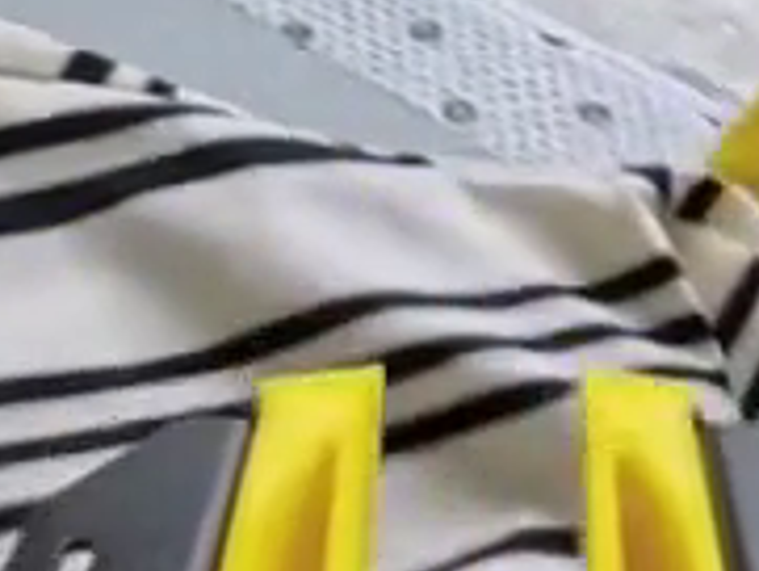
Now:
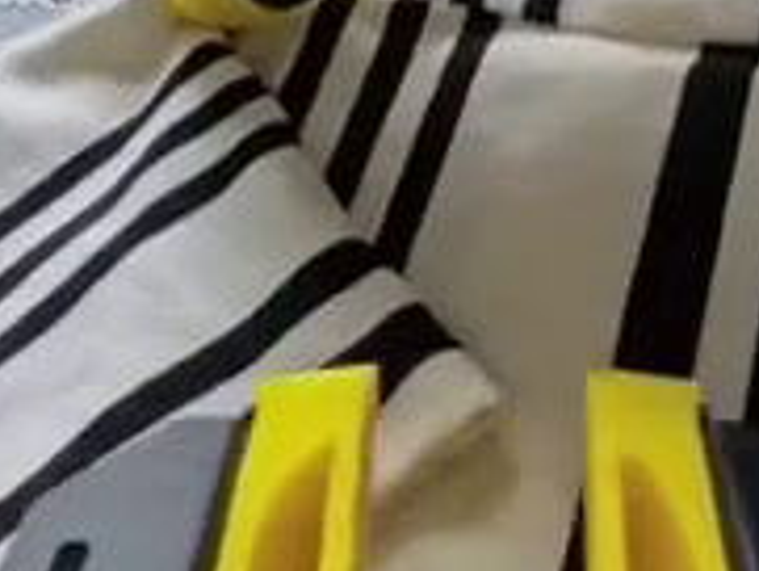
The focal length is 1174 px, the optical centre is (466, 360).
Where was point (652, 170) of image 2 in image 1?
out of view
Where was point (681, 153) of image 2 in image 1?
out of view
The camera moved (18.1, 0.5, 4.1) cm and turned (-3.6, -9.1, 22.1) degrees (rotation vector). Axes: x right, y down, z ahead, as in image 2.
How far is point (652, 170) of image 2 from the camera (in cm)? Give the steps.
In image 1: out of view, so can't triangulate
Depth by eye ≈ 29.9 cm
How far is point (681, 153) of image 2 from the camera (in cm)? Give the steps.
In image 1: out of view, so can't triangulate
Depth by eye ≈ 30.0 cm
